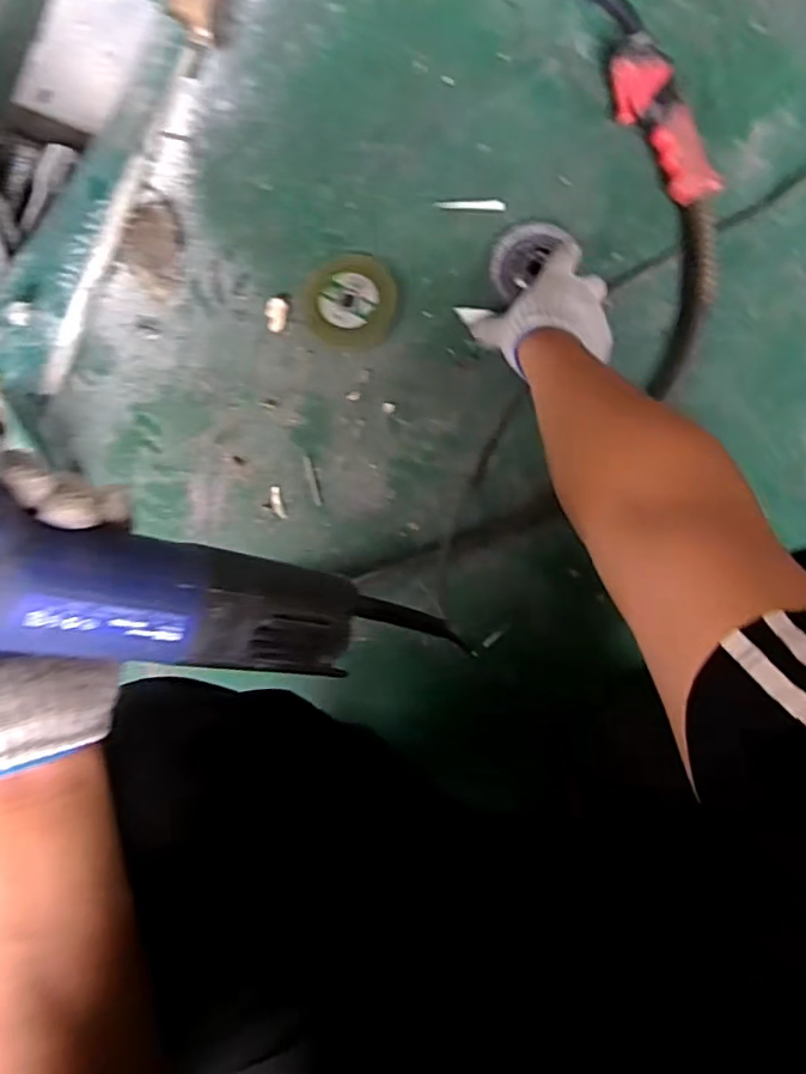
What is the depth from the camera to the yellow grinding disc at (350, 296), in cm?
74.7
